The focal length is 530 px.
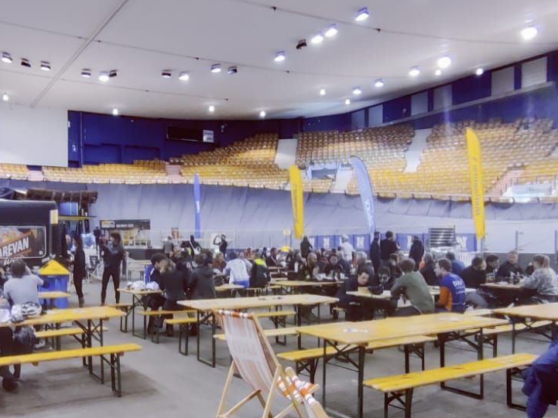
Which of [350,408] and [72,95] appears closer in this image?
[350,408]

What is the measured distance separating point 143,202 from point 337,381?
14.1 metres

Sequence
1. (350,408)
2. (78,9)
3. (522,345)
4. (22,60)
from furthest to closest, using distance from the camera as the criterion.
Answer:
1. (22,60)
2. (78,9)
3. (522,345)
4. (350,408)

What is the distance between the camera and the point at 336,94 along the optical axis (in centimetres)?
2011

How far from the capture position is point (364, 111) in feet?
78.2

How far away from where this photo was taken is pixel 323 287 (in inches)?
395

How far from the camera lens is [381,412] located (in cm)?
466

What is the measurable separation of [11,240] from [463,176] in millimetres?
14066

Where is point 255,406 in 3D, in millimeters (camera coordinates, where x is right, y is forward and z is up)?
(-240, 4657, -1800)

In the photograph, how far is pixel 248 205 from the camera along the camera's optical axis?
1951cm

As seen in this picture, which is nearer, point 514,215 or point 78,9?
point 78,9

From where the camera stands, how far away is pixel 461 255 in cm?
1378

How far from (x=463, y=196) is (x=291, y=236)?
6.15 m

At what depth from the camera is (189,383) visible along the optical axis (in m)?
5.37

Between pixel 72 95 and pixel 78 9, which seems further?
pixel 72 95

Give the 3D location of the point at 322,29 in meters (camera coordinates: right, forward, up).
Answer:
(0.86, 12.94, 4.09)

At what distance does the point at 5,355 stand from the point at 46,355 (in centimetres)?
55

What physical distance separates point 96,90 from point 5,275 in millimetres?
11529

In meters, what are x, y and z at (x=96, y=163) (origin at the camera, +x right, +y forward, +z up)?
(-7.68, 21.14, 1.87)

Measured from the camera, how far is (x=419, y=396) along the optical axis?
207 inches

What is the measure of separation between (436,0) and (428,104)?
32.1 ft

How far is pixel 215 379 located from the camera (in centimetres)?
556

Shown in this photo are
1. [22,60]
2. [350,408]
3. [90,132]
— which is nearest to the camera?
[350,408]
